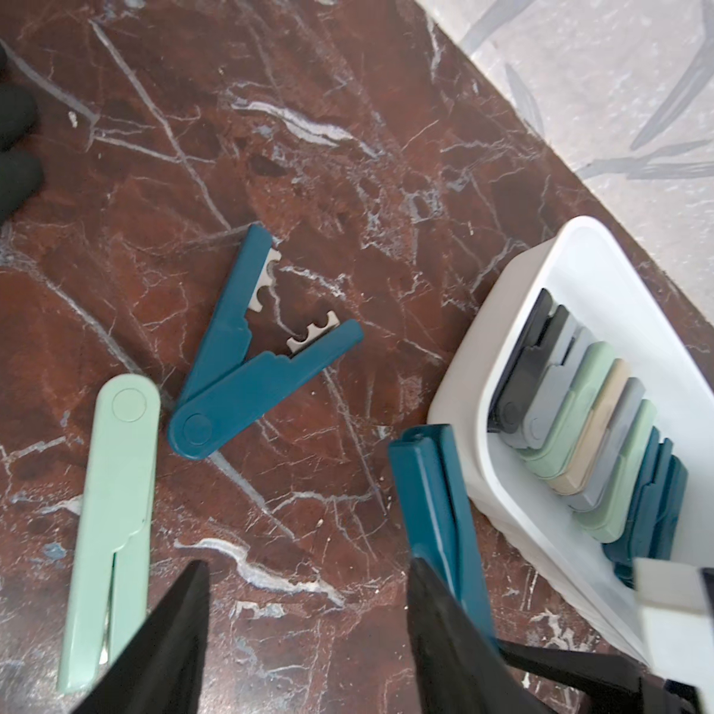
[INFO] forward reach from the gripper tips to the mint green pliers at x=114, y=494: 8.8 centimeters.
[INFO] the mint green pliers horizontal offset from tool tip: Left by 9.7 centimeters.
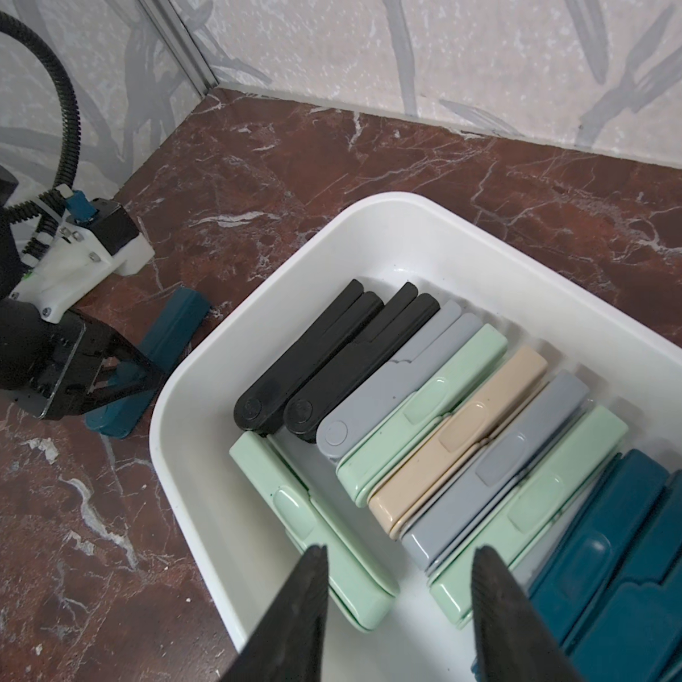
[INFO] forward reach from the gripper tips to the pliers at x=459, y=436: 12.7 centimeters.
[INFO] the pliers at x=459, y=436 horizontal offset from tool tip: Right by 3.9 centimeters.
